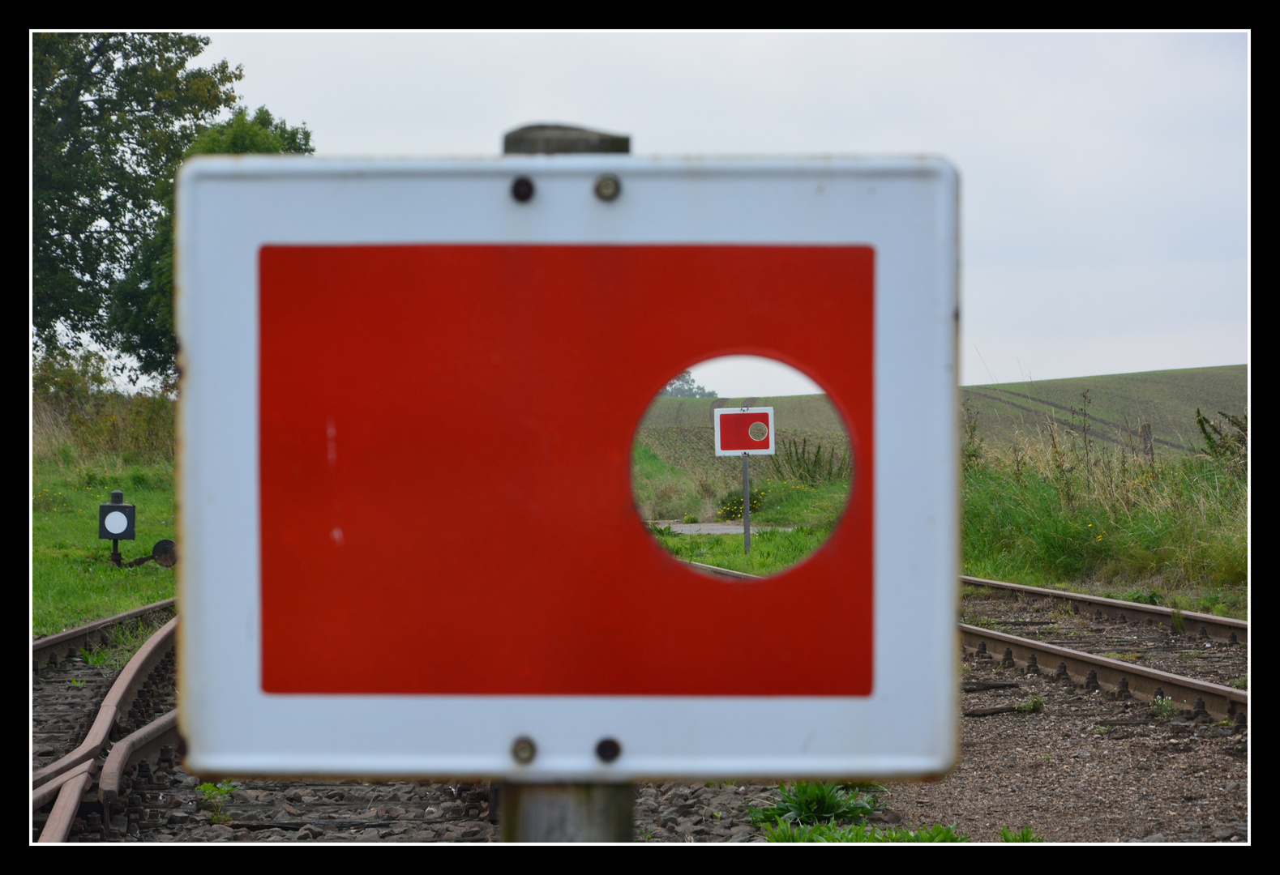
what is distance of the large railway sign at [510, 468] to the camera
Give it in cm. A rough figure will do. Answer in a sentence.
By my estimate, the large railway sign at [510, 468] is 74 cm from the camera.
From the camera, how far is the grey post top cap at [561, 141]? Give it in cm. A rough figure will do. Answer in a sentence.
From the lens, the grey post top cap at [561, 141] is about 80 cm away.
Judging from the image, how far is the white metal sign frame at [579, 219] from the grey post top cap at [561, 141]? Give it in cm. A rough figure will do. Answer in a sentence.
In the real scene, the white metal sign frame at [579, 219] and the grey post top cap at [561, 141] are separated by 8 cm, point to point.
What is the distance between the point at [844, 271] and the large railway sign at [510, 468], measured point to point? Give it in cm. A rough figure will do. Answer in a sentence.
The estimated distance from the large railway sign at [510, 468] to the point at [844, 271] is 22 cm.
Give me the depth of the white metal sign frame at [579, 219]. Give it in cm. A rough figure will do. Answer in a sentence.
Measured from the camera, the white metal sign frame at [579, 219] is 75 cm away.
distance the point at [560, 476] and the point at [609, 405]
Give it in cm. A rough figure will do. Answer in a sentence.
The direct distance between the point at [560, 476] and the point at [609, 405] works out to 5 cm.
